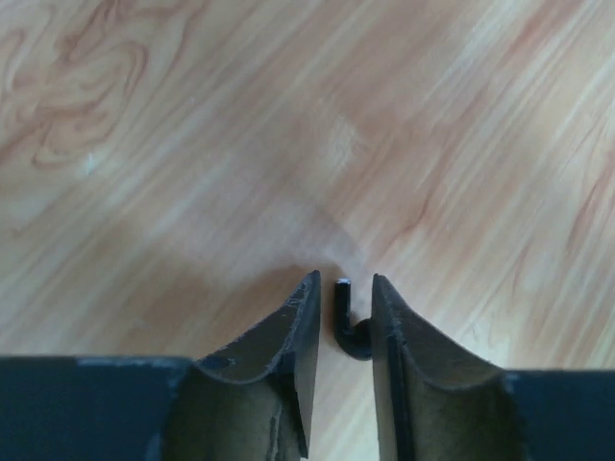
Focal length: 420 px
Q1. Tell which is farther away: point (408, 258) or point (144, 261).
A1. point (408, 258)

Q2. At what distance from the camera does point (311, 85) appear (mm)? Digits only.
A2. 153

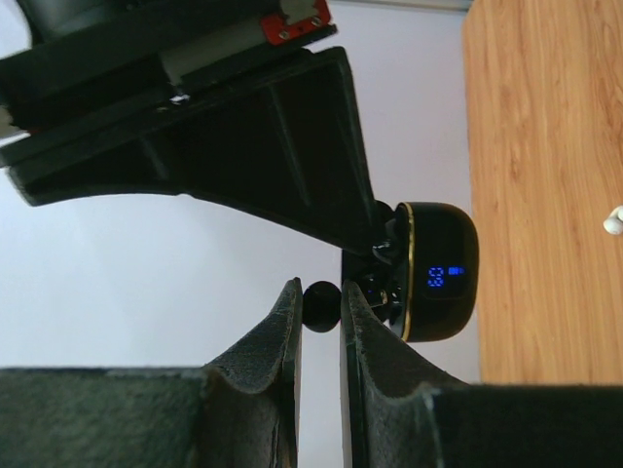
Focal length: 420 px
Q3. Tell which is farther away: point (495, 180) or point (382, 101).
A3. point (382, 101)

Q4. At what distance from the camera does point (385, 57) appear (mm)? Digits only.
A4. 780

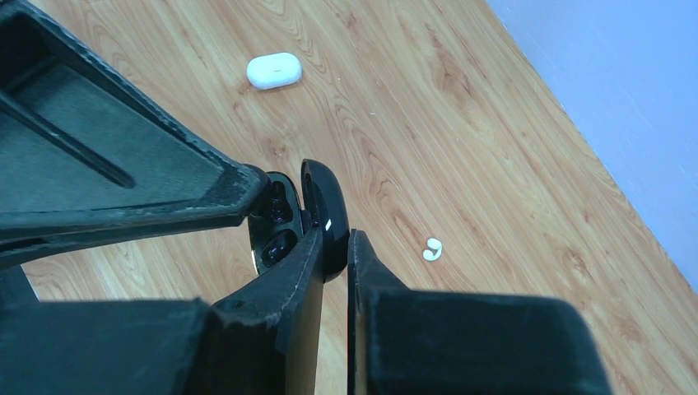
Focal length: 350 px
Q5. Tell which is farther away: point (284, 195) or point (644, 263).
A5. point (644, 263)

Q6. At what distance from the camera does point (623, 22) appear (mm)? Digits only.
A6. 441

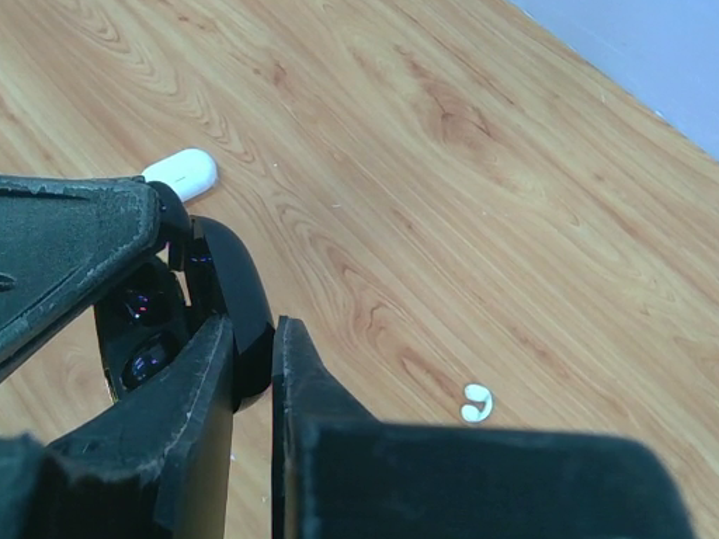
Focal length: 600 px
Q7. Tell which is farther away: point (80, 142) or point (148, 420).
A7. point (80, 142)

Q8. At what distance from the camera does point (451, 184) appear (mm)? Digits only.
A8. 541

